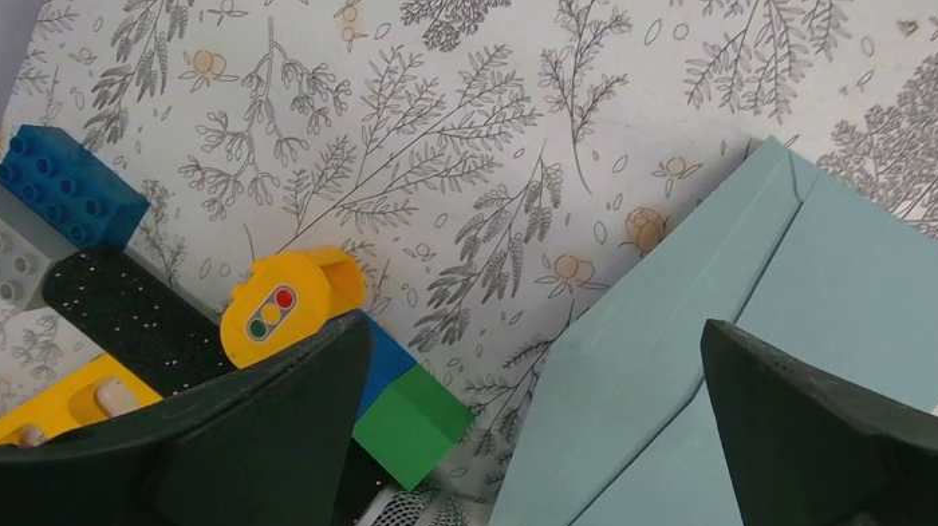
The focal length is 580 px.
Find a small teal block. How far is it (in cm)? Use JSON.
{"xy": [50, 171], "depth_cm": 27.5}
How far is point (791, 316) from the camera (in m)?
0.243
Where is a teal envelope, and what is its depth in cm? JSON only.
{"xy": [791, 261], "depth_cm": 24.0}
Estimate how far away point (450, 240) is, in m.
0.266
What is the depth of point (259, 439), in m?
0.092
